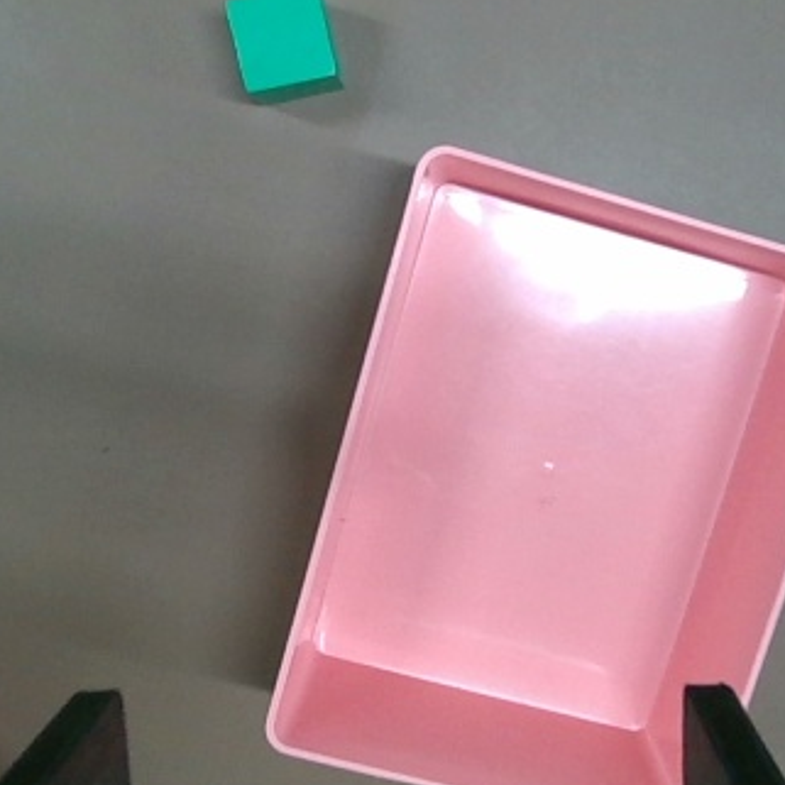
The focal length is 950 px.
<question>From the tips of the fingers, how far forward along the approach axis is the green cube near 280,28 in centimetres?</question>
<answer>Roughly 35.1 centimetres.</answer>
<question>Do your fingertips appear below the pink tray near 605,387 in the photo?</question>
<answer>Yes.</answer>
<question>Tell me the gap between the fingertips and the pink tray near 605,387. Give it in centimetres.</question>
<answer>The gap is 41.8 centimetres.</answer>
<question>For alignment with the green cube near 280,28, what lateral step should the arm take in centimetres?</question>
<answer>Maybe 8.3 centimetres to the left.</answer>
